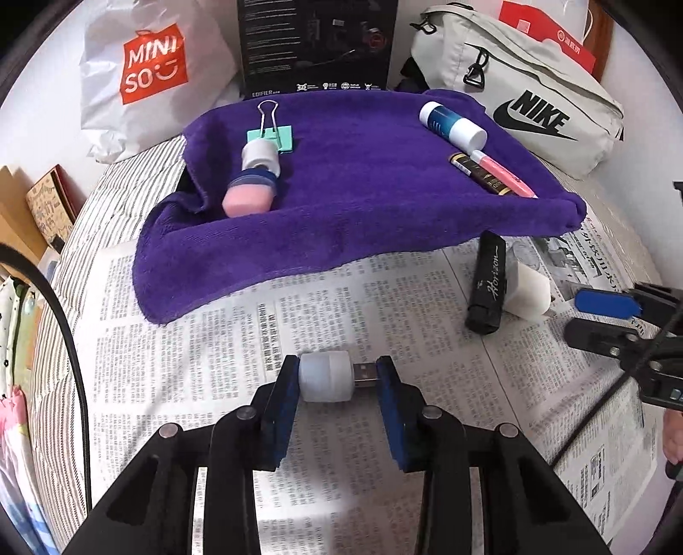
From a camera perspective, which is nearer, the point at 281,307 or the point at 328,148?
the point at 281,307

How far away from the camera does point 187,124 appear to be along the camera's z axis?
24.6 cm

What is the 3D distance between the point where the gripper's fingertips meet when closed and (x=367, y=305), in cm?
3.8

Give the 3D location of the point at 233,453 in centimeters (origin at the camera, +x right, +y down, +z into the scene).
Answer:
(-2.9, 4.3, 5.9)

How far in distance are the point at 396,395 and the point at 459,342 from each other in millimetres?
66

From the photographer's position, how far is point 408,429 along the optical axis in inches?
2.87

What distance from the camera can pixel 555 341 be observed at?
133mm

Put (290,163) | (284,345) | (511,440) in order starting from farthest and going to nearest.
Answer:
(290,163) > (284,345) > (511,440)

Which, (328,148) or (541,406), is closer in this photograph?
(541,406)

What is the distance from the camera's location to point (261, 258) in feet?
0.454

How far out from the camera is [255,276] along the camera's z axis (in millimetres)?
145

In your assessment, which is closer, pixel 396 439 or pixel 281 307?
pixel 396 439

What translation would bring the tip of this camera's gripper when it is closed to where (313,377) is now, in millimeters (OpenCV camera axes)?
(-10, -1, -26)

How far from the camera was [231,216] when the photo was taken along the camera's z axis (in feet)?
0.527

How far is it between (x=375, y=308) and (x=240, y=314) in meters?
0.075

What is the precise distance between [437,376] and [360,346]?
0.044m

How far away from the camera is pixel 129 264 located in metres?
0.151

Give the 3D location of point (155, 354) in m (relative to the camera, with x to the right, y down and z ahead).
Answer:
(-0.107, 0.034, 0.124)

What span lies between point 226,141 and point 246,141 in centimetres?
2.1

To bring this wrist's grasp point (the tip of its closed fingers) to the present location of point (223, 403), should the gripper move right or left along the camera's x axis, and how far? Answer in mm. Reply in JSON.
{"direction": "left", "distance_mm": 57}

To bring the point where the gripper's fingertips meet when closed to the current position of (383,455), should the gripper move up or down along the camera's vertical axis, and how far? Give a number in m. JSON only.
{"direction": "down", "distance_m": 0.038}

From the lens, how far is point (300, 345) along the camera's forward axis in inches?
5.25

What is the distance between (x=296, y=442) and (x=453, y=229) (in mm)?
153

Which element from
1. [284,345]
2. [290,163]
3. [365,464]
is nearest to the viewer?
[365,464]

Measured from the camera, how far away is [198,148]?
0.171m

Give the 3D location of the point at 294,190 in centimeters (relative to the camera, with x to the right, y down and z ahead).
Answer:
(-3.2, -7.9, 18.3)

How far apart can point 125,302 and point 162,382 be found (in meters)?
0.069
